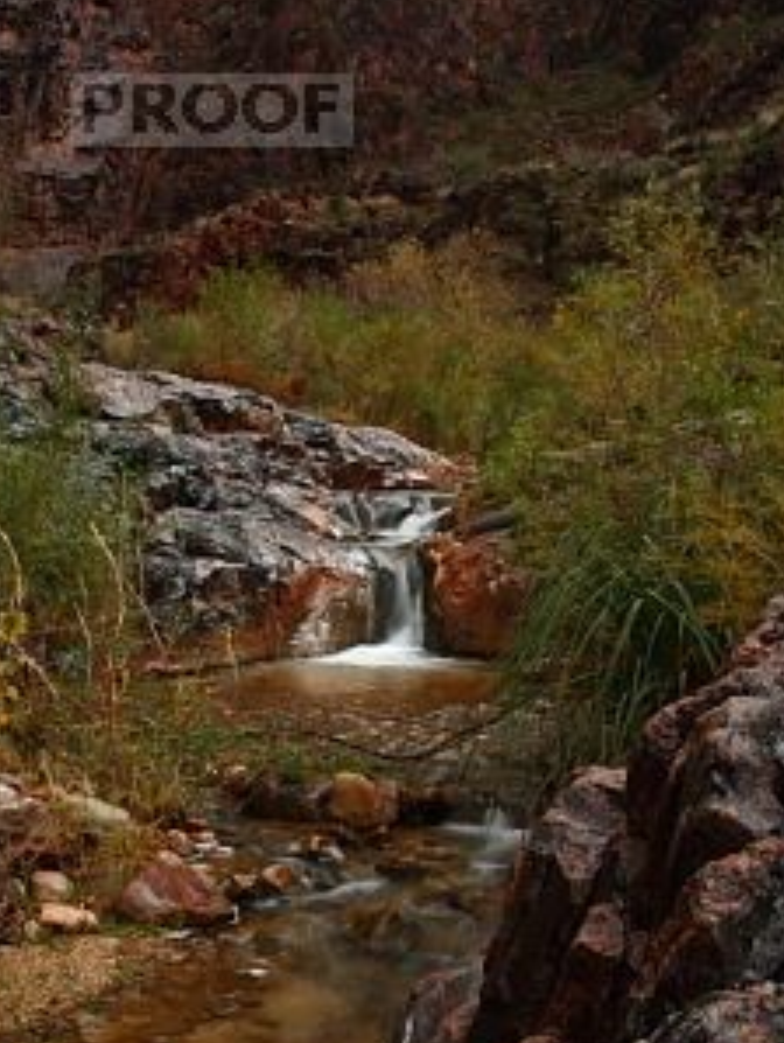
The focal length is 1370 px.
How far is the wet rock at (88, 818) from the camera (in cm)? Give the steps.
Edge pixels: (53, 801), (133, 831)
True size ≈ 26.8 cm
Size in the image = √((133 - 53)² + (831 - 801)²) = 85 px
Depth = focal length × true size / size in the image = 1370 × 26.8 / 85 = 432.0 cm
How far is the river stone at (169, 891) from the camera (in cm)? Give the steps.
Edge pixels: (117, 907), (234, 907)
True size ≈ 34.0 cm
Size in the image = 234 - 117 = 117 px
Depth = focal length × true size / size in the image = 1370 × 34.0 / 117 = 398.1 cm
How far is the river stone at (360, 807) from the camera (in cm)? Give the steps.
Edge pixels: (323, 803), (399, 803)
True size ≈ 26.5 cm
Size in the image = 399 - 323 = 76 px
Depth = focal length × true size / size in the image = 1370 × 26.5 / 76 = 477.7 cm
